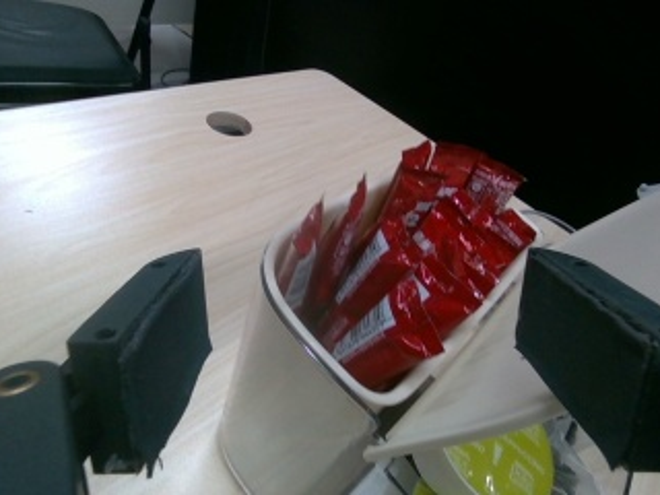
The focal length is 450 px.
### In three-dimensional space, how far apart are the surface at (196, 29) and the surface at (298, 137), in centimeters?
~104.5 centimeters.

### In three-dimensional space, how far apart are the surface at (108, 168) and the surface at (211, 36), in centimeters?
~113.5 centimeters.

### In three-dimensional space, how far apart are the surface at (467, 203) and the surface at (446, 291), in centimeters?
~6.7 centimeters.

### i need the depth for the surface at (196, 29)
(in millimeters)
~1330 millimeters.

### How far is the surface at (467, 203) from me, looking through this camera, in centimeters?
~21.3 centimeters.

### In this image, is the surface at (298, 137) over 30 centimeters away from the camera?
Yep.

